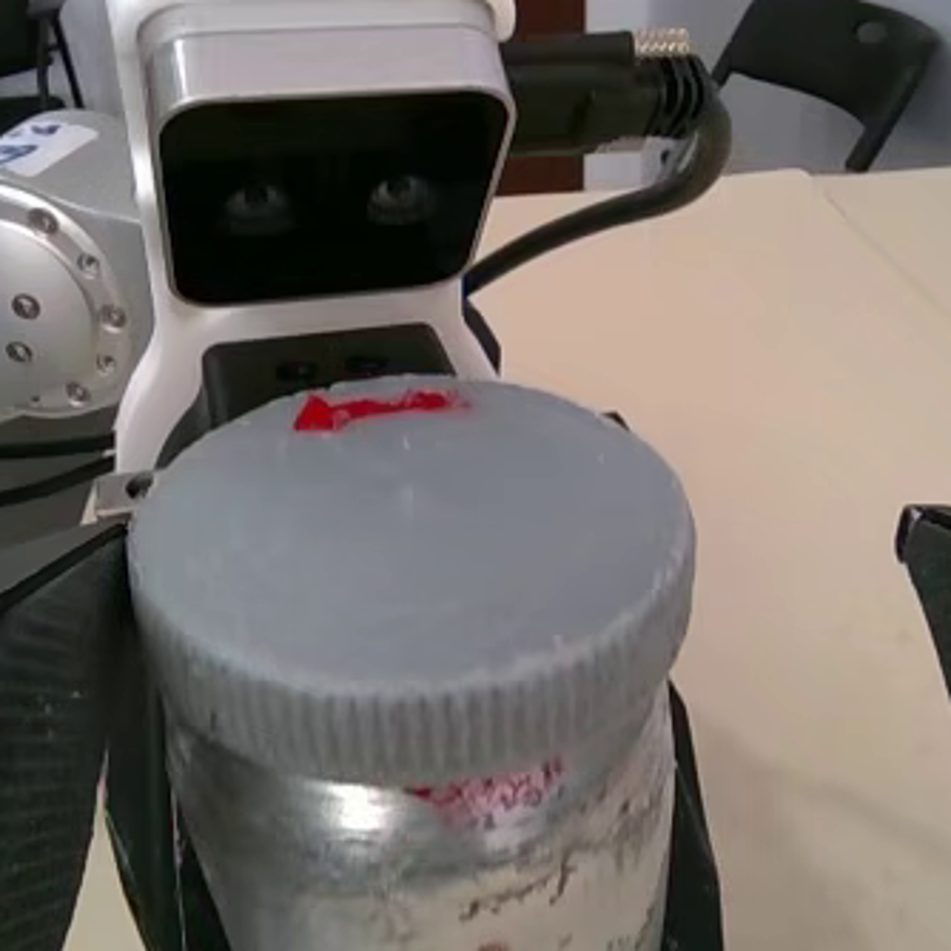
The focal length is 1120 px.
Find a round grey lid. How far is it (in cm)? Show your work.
Pixel: (405, 579)
Edge pixels: (132, 580), (690, 580)
Apparent size = 690 - 132 = 558 px
Physical size ≈ 4.4 cm
Depth = focal length · physical size / apparent size = 1120 · 4.4 / 558 = 8.8 cm
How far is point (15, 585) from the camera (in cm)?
7.7
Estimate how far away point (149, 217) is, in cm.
13.6
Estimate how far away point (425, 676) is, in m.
0.074
